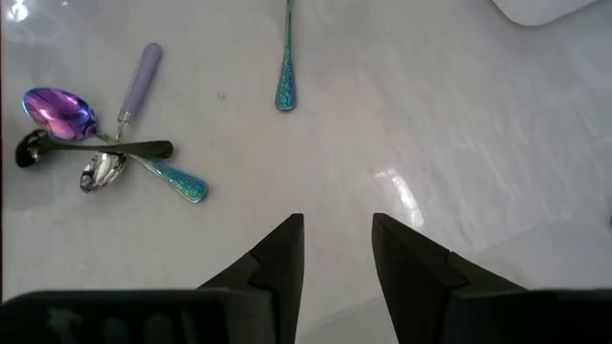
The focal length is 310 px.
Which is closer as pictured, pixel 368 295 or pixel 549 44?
pixel 368 295

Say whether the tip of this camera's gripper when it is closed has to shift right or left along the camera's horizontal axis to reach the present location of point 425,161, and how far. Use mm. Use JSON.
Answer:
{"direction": "right", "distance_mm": 82}

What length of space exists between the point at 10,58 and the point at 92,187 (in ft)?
0.765

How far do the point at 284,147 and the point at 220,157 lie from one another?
2.30 inches

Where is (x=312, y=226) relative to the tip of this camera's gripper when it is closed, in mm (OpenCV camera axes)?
(-9, 24, 139)

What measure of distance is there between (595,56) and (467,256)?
0.203 m

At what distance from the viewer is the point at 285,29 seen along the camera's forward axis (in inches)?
12.25

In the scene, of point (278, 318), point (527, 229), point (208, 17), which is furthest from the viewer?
point (208, 17)

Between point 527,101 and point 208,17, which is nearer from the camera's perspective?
point 527,101

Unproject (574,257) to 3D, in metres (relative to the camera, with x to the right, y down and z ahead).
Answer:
(0.184, 0.059, 0.215)

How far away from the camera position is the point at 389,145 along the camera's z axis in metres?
0.260

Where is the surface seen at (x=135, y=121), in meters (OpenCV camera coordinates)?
(-0.172, -0.051, 0.304)

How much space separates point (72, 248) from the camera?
10.66 inches

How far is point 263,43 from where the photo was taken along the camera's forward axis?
31.2 cm

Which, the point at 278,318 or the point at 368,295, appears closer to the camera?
the point at 278,318

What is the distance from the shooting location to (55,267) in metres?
0.267

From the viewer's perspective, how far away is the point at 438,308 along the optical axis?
6.4 centimetres

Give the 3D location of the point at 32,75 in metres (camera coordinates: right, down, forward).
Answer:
(-0.310, -0.109, 0.343)

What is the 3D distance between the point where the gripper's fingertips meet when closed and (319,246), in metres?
0.138

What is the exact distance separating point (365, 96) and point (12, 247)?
344mm

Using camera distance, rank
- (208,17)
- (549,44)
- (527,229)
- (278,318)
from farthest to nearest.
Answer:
(208,17)
(549,44)
(527,229)
(278,318)

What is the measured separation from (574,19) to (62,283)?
49.7 centimetres

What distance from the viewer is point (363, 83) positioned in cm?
28.1

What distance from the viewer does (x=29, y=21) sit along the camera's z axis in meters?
0.373

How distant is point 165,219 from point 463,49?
0.991ft

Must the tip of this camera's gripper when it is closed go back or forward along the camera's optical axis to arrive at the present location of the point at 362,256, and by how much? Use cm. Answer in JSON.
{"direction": "forward", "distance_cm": 12.6}

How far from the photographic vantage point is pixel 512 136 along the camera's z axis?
0.248 m
